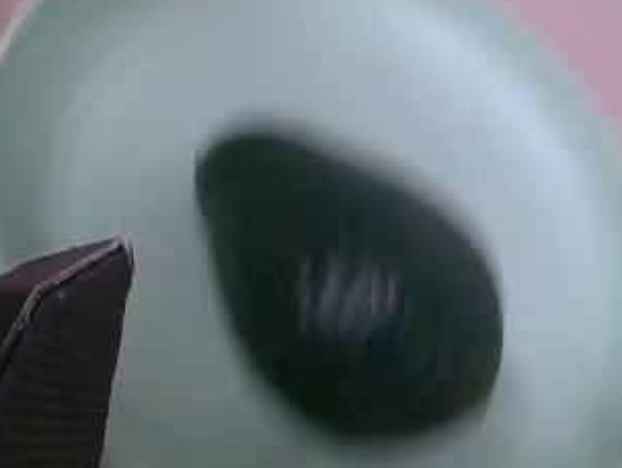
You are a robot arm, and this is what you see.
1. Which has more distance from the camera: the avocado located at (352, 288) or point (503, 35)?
Point (503, 35)
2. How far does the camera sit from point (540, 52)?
10.6 in
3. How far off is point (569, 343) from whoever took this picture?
8.9 in
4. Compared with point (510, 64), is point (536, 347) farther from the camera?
No
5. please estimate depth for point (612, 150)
10.2 in
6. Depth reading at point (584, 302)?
9.2 in
